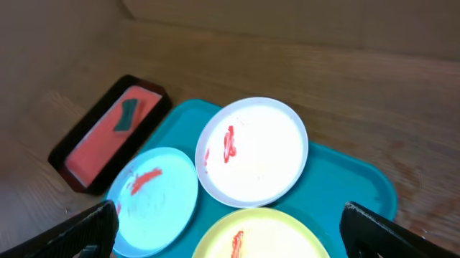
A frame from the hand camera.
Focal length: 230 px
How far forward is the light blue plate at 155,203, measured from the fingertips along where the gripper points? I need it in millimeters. About 237mm along the axis.
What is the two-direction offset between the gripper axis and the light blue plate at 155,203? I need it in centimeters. You'd move 12.6cm left and 21.4cm down.
